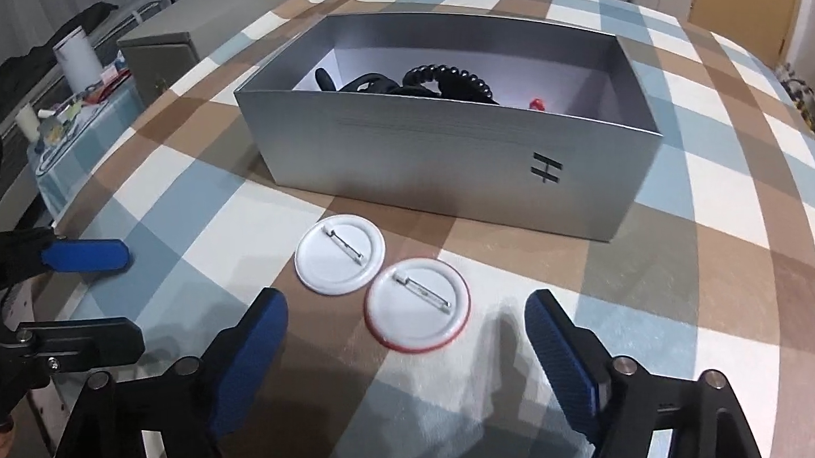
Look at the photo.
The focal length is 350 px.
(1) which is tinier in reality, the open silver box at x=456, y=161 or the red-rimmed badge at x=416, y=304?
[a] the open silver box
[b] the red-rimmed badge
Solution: b
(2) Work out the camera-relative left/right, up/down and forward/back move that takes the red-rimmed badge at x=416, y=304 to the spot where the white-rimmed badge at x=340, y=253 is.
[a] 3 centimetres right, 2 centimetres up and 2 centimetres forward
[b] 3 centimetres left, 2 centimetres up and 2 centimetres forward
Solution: b
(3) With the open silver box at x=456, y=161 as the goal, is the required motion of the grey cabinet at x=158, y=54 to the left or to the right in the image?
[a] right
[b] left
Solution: a
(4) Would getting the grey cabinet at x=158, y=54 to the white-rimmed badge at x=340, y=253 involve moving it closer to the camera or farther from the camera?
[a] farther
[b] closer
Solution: b
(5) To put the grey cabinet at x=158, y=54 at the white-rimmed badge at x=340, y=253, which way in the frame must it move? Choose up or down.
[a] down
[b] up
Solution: a
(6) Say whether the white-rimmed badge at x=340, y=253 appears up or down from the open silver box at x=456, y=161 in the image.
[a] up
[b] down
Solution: b
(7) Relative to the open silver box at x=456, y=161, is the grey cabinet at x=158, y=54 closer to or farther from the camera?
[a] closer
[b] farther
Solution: b
